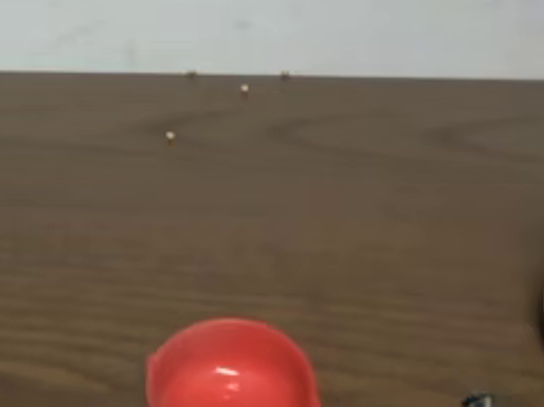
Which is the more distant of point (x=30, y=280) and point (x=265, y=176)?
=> point (x=265, y=176)
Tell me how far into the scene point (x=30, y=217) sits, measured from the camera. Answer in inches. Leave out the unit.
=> 16.5
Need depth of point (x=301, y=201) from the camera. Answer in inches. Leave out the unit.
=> 18.0
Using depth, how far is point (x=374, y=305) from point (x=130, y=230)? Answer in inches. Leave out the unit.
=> 5.5
